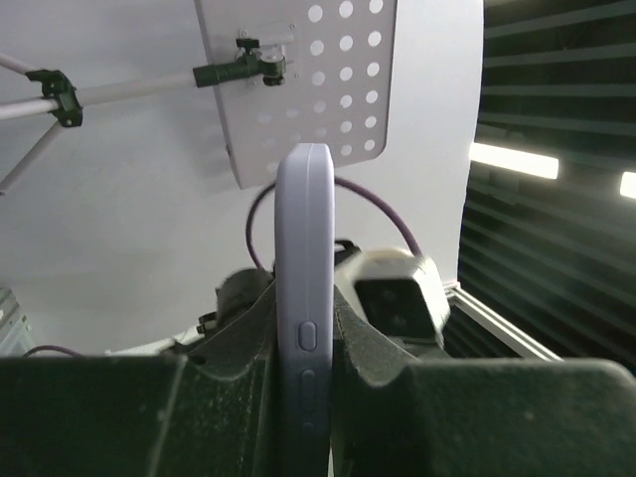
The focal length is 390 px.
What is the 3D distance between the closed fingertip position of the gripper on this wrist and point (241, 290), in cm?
13.2

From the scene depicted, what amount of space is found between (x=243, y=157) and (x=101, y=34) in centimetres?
28.0

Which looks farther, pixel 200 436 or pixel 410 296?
pixel 410 296

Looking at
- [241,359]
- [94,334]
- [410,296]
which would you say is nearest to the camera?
[241,359]

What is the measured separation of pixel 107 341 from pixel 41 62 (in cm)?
52.3

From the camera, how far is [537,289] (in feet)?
8.210

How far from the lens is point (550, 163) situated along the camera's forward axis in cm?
209.2

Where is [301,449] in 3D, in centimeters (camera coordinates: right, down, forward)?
(-0.2, 4.9, 9.1)

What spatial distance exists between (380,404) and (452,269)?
39.02 inches

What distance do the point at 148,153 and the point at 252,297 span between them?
50.2cm

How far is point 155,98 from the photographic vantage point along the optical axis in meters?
0.626

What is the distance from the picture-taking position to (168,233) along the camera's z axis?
28.71 inches

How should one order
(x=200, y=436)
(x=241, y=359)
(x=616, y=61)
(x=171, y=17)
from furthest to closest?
(x=616, y=61)
(x=171, y=17)
(x=241, y=359)
(x=200, y=436)

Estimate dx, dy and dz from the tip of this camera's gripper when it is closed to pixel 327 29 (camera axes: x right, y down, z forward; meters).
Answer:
(0.025, -0.306, 0.375)

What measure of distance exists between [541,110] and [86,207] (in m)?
2.293

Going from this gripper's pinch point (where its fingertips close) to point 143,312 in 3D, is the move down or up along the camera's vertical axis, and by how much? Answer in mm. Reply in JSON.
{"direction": "down", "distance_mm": 126}

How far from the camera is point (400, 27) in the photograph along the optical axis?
2.221ft

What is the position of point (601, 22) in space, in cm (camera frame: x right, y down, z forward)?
(127.2, -95.8, 168.3)

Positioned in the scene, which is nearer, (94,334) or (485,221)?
(94,334)

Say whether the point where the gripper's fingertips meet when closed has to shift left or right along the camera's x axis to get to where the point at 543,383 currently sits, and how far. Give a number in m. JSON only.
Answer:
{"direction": "right", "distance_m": 0.021}

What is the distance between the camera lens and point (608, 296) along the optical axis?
2039 millimetres

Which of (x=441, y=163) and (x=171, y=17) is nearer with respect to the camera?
(x=171, y=17)

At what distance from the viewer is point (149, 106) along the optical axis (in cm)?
62.9

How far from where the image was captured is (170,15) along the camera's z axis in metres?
0.595

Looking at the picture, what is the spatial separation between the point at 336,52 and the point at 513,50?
6.950ft

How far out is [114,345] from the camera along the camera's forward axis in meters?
0.803

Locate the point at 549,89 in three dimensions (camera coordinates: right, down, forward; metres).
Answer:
(1.253, -0.798, 2.021)
